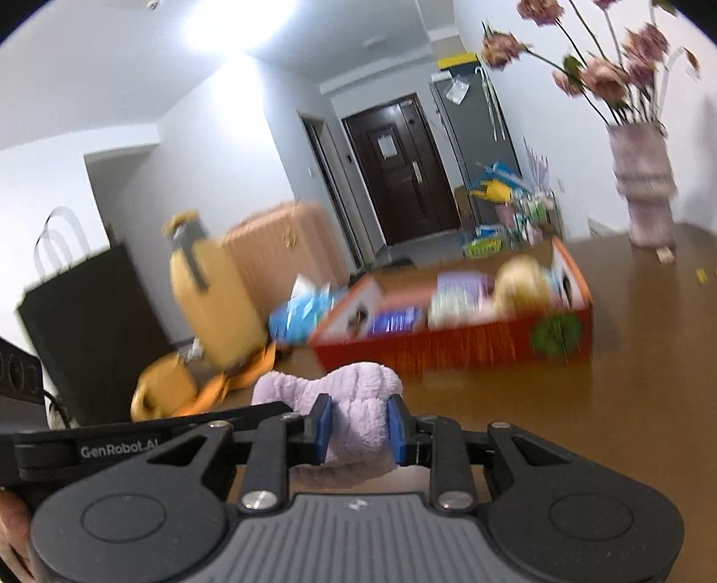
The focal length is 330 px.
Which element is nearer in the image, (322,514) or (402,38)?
(322,514)

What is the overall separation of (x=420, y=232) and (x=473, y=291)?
4548 millimetres

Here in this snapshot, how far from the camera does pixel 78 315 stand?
420 millimetres

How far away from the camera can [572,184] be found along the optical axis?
4.428 ft

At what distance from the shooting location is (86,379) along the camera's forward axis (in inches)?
16.36

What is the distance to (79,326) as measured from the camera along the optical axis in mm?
419

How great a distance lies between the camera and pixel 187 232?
53.7 centimetres

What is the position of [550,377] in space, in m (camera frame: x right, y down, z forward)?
(0.190, 0.053, 0.290)

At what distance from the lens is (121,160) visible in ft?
9.830

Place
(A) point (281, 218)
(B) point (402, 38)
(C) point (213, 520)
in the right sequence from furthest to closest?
(B) point (402, 38) → (A) point (281, 218) → (C) point (213, 520)

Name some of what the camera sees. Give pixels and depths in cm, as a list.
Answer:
- yellow plush toy (522,280): 28.1 cm
- peach suitcase (278,250): 66.0 cm

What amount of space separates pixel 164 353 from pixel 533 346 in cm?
63.4

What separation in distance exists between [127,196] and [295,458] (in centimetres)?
455.0

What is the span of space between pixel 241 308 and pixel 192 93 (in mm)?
3315

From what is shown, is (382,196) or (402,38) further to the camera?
(382,196)

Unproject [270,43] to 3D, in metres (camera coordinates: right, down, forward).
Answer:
(-0.848, -2.647, 2.236)

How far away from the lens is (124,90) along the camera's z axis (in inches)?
70.60

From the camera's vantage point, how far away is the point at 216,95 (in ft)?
8.051
